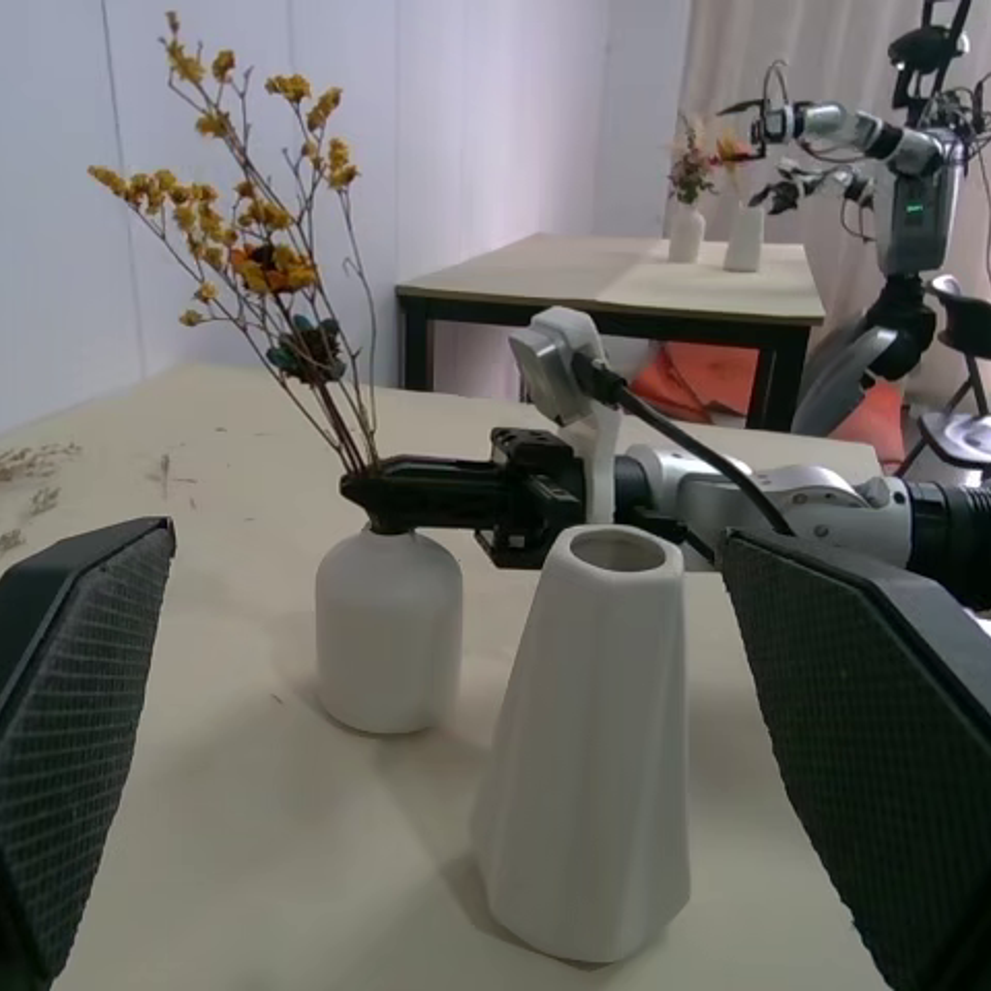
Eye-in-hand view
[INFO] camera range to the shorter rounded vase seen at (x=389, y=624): 0.36 m
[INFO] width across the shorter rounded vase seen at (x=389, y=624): 0.07 m
